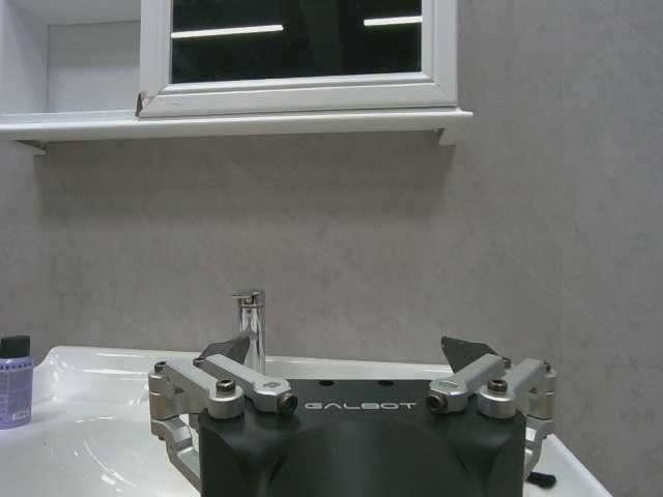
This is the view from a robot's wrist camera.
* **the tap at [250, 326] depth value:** 613 millimeters
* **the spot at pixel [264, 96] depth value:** 589 millimeters
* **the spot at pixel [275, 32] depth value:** 627 millimeters
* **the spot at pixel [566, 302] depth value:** 637 millimeters
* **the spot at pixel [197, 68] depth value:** 633 millimeters
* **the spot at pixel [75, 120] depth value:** 638 millimeters
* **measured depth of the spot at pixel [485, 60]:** 659 millimeters
